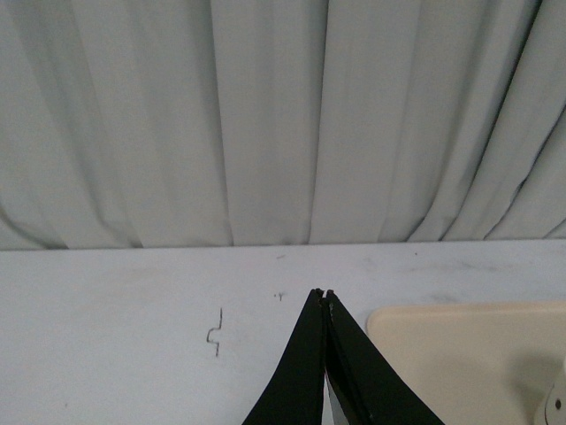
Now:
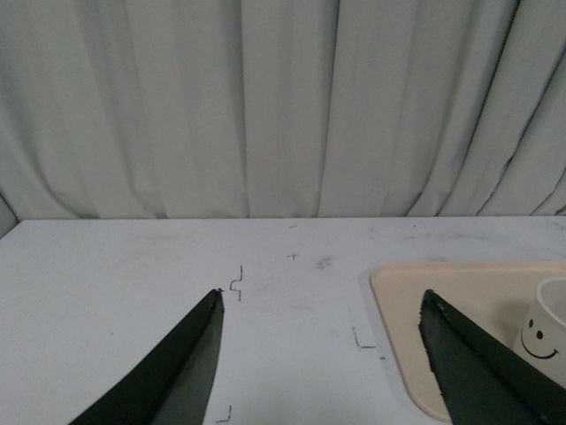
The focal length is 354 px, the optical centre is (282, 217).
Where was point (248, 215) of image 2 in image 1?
[231, 243]
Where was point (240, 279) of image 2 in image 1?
[219, 327]
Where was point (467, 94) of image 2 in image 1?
[477, 112]
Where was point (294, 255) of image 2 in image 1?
[281, 294]
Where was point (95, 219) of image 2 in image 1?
[62, 249]
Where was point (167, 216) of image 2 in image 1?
[143, 245]
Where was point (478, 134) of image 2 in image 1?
[489, 155]
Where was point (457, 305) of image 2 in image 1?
[466, 359]
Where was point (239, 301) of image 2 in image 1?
[216, 357]
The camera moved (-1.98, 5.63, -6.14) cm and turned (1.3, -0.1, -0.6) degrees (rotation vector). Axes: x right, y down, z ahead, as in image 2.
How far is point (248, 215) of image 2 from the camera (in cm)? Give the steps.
In image 1: (231, 243)
Lens distortion: small
With the camera's turn undone = (231, 243) rotated by (-1.3, 0.1, 0.6) degrees = (231, 251)
Parallax in y = 251 - 215 = 36 px
Pixels from centre = 251 - 217 = 34 px
Depth = (focal length × move down - pixels from centre × move ahead) / parallax = (354 × 5.63 - 34 × (-6.14)) / 36 = (1993.02 - (-208.76)) / 36 = 2201.78 / 36 = 61.2 cm
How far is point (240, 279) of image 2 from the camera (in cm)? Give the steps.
In image 1: (219, 327)
Lens distortion: small
With the camera's turn undone = (219, 327) rotated by (-1.3, 0.1, 0.6) degrees = (218, 335)
Parallax in y = 335 - 279 = 56 px
Pixels from centre = 335 - 217 = 118 px
Depth = (focal length × move down - pixels from centre × move ahead) / parallax = (354 × 5.63 - 118 × (-6.14)) / 56 = (1993.02 - (-724.52)) / 56 = 2717.54 / 56 = 48.5 cm
